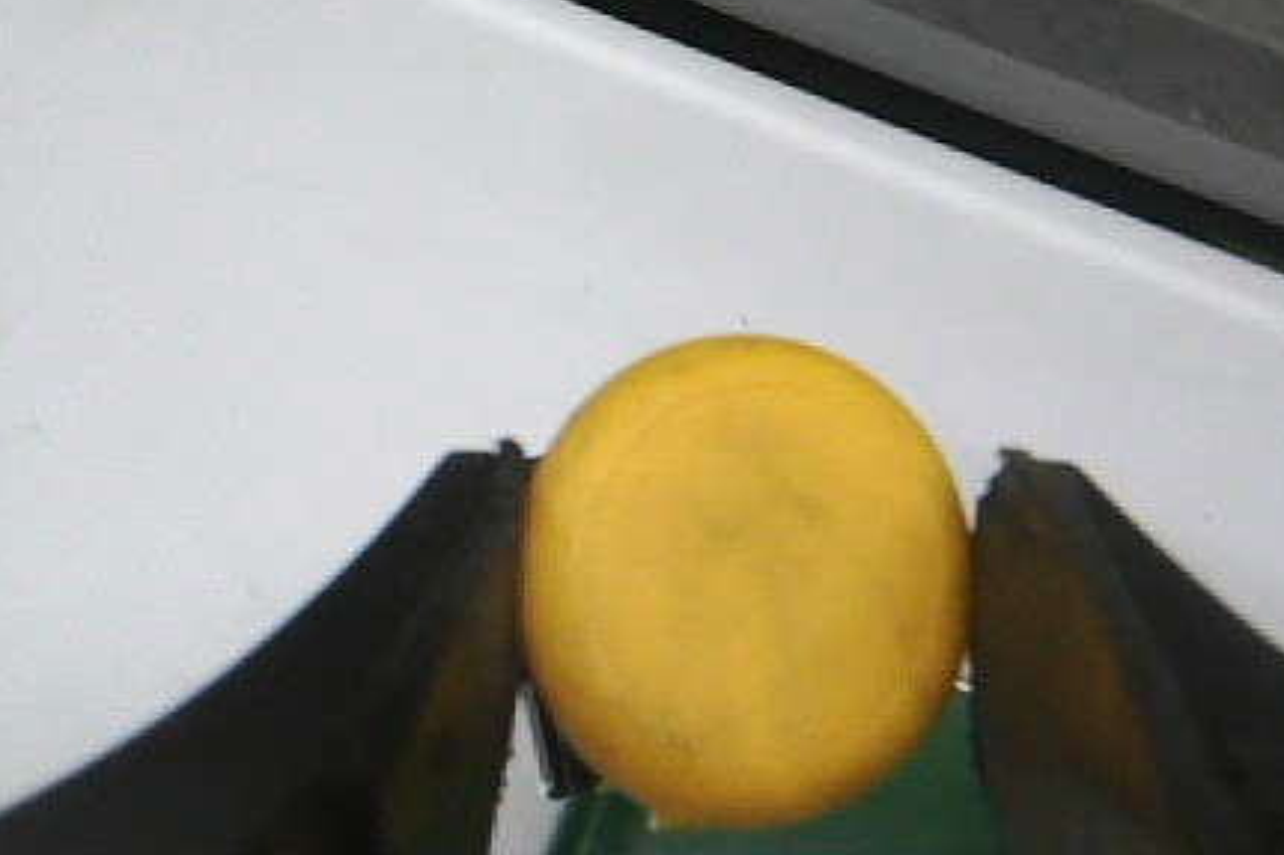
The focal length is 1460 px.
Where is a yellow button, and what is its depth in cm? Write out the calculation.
Position in the image: (746, 540)
Opposite edges: (746, 338), (746, 826)
Size in pixels = 826 - 338 = 488 px
Actual size: about 3.9 cm
Depth = focal length * actual size / size in pixels = 1460 * 3.9 / 488 = 11.7 cm
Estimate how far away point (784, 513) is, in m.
0.119
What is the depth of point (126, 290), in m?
0.369
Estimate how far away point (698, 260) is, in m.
0.403
